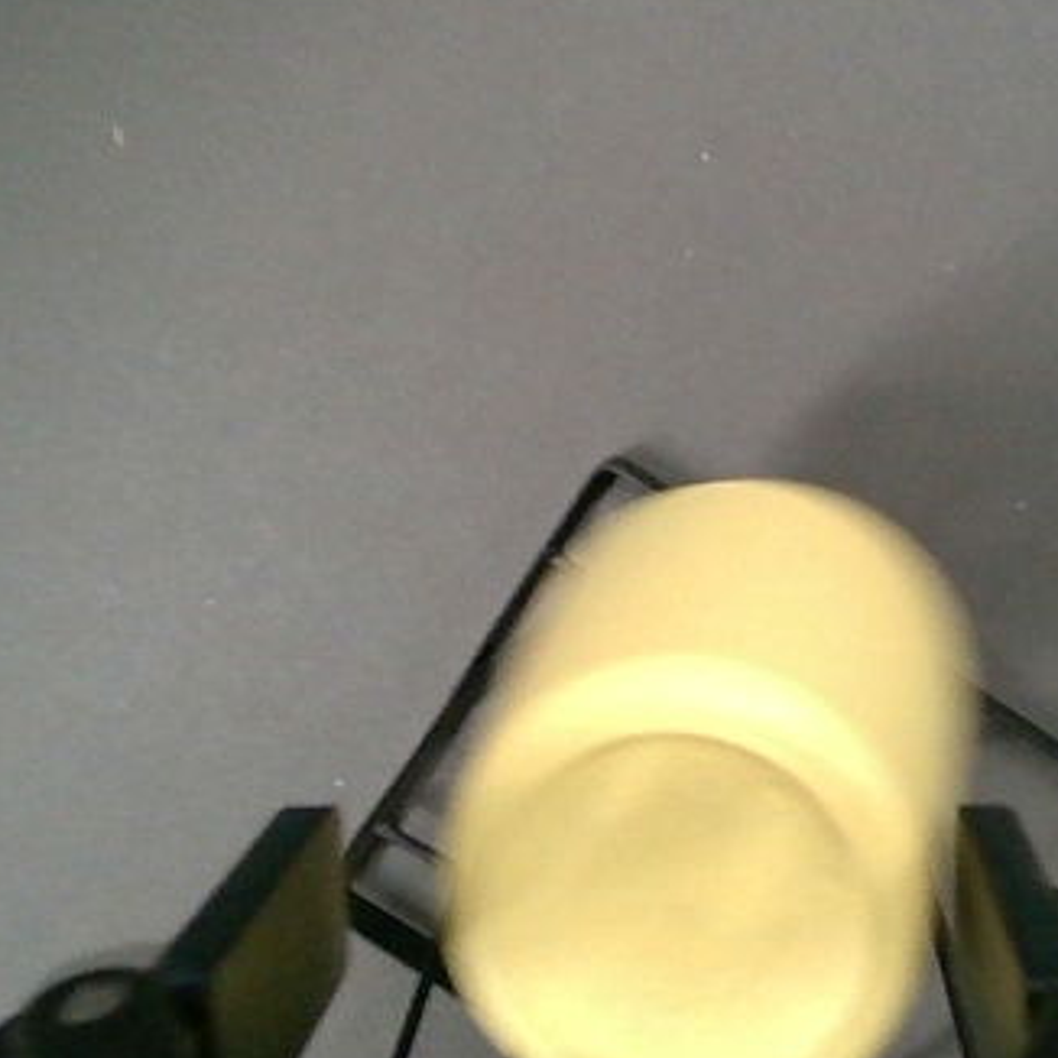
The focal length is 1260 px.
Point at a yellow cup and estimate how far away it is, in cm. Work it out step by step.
Location: (705, 793)
Opposite edges: (470, 744), (949, 864)
Span in pixels = sqrt((949 - 470)**2 + (864 - 744)**2) = 494 px
Physical span ~ 5.8 cm
Depth = focal length * physical span / span in pixels = 1260 * 5.8 / 494 = 14.8 cm
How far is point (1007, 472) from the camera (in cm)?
28.9
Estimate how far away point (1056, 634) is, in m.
0.293
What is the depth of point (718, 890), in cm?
14.6
